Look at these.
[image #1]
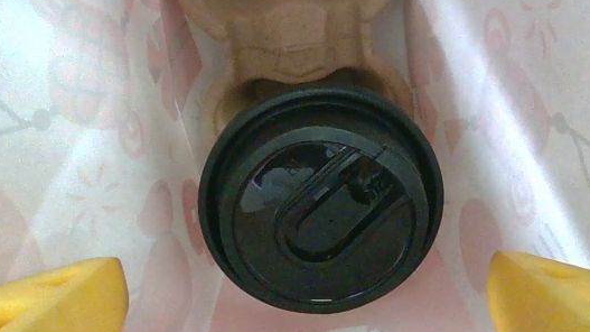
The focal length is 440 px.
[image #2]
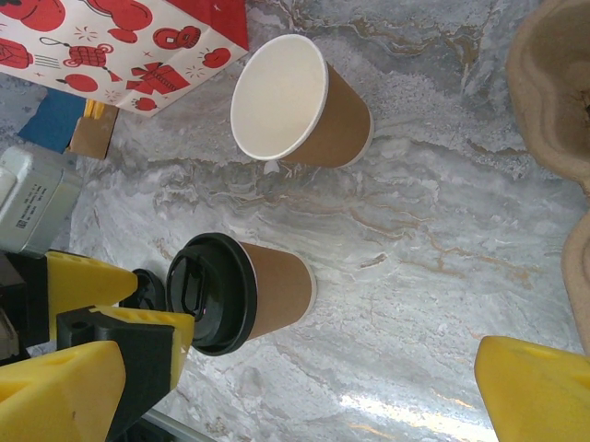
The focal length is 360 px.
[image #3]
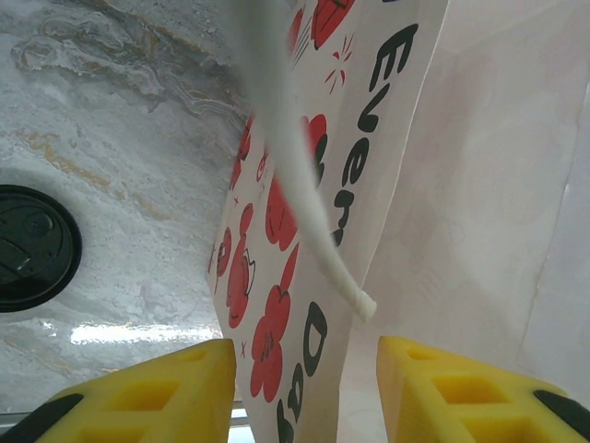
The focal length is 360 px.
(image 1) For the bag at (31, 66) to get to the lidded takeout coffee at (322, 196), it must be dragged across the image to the right.
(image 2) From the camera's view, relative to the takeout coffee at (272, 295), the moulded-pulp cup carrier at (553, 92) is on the right.
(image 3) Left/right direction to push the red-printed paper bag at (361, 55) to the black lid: left.
